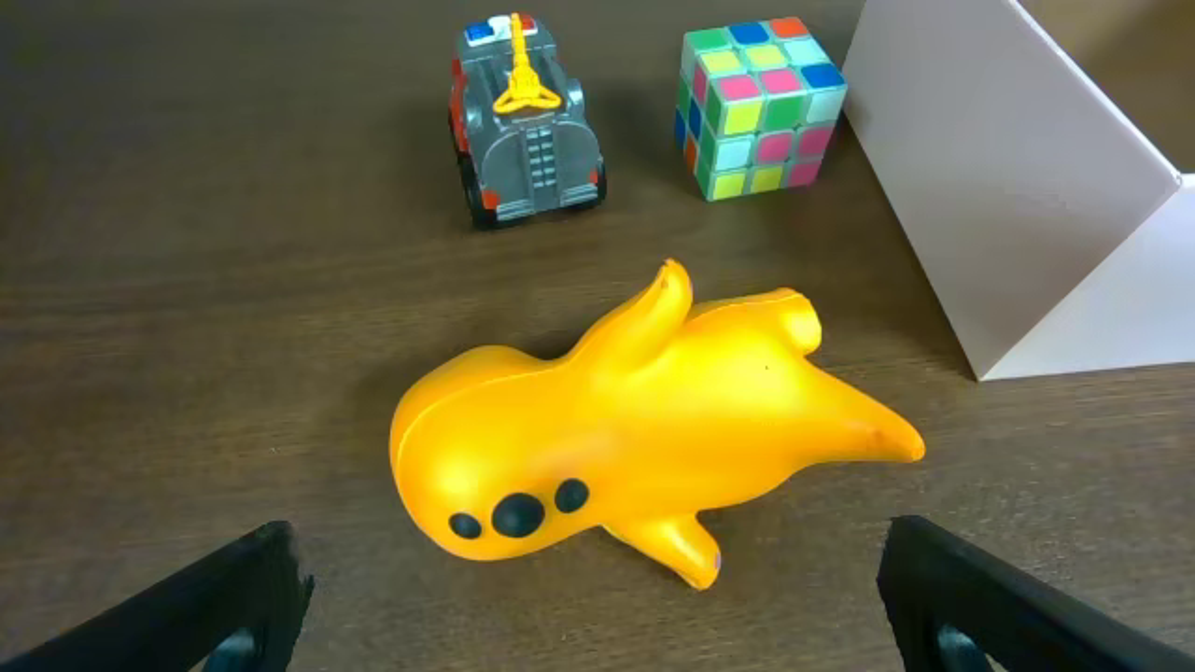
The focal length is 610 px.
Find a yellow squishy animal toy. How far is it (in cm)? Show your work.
Location: (628, 435)
Endpoints: (449, 552), (819, 327)
Apparent span = √((819 − 449)² + (552 − 327)²) = 433 px
True span ≈ 12.5 cm
Distance from the camera = focal length × true span ÷ apparent span = 610 × 12.5 ÷ 433 = 17.6 cm
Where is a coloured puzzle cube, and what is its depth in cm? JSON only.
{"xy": [760, 94], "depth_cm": 24.9}
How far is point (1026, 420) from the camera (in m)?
0.23
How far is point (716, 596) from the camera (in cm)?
19.7
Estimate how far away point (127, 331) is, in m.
0.26
